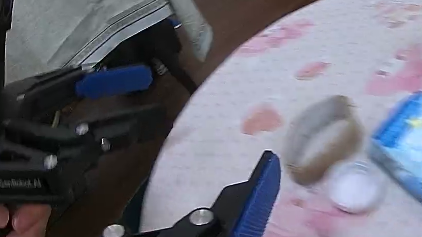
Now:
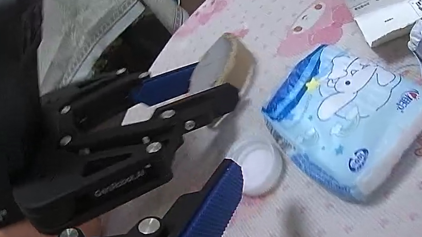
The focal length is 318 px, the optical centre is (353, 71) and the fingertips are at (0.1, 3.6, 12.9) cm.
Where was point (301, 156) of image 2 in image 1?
[413, 178]
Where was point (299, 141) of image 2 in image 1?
[410, 166]
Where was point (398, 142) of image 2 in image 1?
out of view
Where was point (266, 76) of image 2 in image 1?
[361, 109]
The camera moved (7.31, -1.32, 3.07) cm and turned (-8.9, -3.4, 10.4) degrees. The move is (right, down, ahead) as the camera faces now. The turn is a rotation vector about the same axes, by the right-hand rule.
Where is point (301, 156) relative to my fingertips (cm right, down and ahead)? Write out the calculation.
Same point in image 1: (413, 178)
Lens distortion: small
Without the rotation = (413, 178) rotated by (8.9, 3.4, -10.4) degrees = (444, 113)
Disparity in x = 444 − 301 = 143 px
Pixels from centre = 444 − 353 = 91 px
Depth = (focal length × move right − pixels from centre × move ahead) ÷ disparity = (318 × 7.31 − 91 × 3.07) ÷ 143 = (2324.58 − 279.37) ÷ 143 = 2045.21 ÷ 143 = 14.3 cm
Right of the camera ≈ -2.4 cm
Down from the camera ≈ 4.0 cm
Offset = (right, down, depth) − fingertips = (-2.4, 4.0, 14.3) − (0.1, 3.6, 12.9) = (-2.5, 0.4, 1.4) cm
Would the fingertips close on that exact spot? maybe
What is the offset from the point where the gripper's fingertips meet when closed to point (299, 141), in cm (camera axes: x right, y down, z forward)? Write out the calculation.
Same point in image 1: (410, 166)
Lens distortion: small
Without the rotation = (410, 166) rotated by (8.9, 3.4, -10.4) degrees = (439, 102)
Disparity in x = 439 − 299 = 140 px
Pixels from centre = 439 − 353 = 86 px
Depth = (focal length × move right − pixels from centre × move ahead) ÷ disparity = (318 × 7.31 − 86 × 3.07) ÷ 140 = (2324.58 − 264.02) ÷ 140 = 2060.56 ÷ 140 = 14.7 cm
Right of the camera ≈ -2.6 cm
Down from the camera ≈ 3.4 cm
Offset = (right, down, depth) − fingertips = (-2.6, 3.4, 14.7) − (0.1, 3.6, 12.9) = (-2.7, -0.2, 1.8) cm
Would the fingertips close on that exact spot? no
